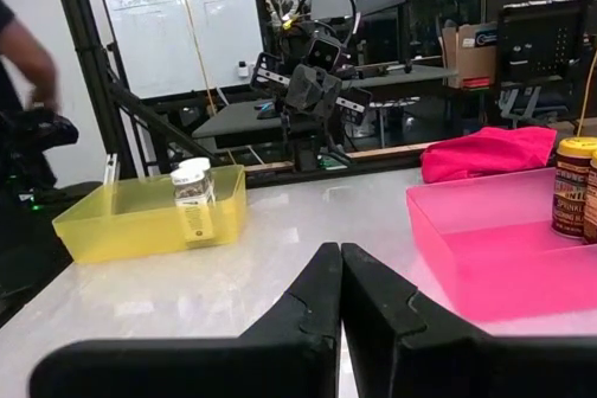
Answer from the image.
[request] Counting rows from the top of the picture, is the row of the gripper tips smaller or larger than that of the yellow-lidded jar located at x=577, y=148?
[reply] larger
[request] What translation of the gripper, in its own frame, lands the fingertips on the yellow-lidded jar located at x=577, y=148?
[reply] 27.7 cm right / 4.2 cm down / 30.2 cm forward
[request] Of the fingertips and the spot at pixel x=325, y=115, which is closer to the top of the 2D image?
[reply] the spot at pixel x=325, y=115
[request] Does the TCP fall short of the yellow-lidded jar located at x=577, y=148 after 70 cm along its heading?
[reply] no
